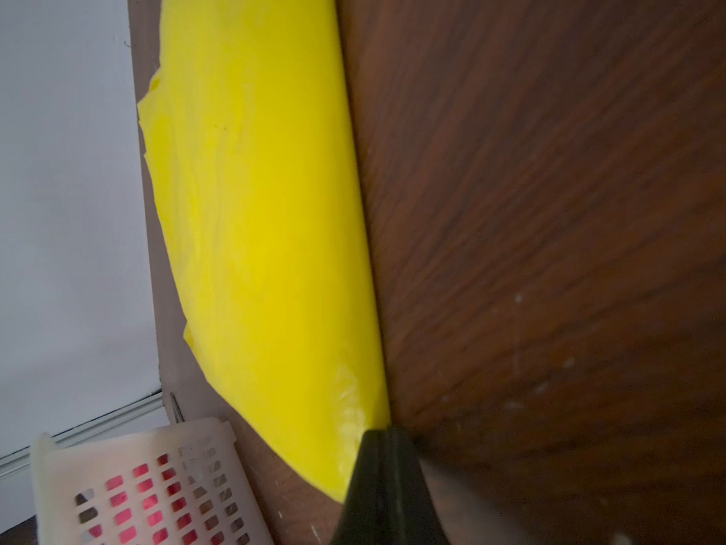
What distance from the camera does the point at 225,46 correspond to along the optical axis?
97 millimetres

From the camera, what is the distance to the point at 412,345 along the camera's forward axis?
3.31 inches

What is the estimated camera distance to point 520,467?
68mm

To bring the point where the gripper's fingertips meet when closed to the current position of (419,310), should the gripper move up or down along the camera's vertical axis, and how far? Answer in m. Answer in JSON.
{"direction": "up", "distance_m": 0.042}

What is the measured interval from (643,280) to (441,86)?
48 millimetres

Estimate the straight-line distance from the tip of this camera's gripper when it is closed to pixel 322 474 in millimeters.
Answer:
33

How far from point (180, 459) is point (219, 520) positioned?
4.7 cm

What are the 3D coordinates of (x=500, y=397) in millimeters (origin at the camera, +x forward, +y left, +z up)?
(68, -31, -26)

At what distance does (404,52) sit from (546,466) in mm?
88

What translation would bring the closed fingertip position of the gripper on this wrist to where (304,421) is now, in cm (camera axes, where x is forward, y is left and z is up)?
(1.8, 2.7, 0.1)

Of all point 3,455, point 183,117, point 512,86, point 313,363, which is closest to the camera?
point 512,86

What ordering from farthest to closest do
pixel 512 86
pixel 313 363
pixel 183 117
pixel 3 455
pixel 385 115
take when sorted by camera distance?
pixel 3 455 → pixel 183 117 → pixel 313 363 → pixel 385 115 → pixel 512 86

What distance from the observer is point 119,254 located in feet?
1.376

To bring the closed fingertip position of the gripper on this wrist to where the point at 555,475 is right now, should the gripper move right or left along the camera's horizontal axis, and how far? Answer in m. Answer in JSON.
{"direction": "right", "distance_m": 0.033}

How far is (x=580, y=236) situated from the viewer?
0.166ft

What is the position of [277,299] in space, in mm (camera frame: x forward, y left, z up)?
(107, 30, -9)

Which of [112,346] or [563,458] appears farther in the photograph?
[112,346]

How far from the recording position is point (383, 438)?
0.086 m

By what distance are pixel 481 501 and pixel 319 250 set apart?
0.075 metres

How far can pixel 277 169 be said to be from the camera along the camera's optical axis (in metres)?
0.093

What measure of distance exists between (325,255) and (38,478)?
0.749ft

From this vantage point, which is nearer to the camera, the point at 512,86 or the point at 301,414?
the point at 512,86

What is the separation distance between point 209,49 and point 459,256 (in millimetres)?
107

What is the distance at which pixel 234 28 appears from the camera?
92mm

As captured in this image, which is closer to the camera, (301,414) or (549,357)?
(549,357)

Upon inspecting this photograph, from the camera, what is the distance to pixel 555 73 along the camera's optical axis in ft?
0.160

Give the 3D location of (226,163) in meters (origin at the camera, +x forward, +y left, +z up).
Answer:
(0.110, 0.049, 0.036)
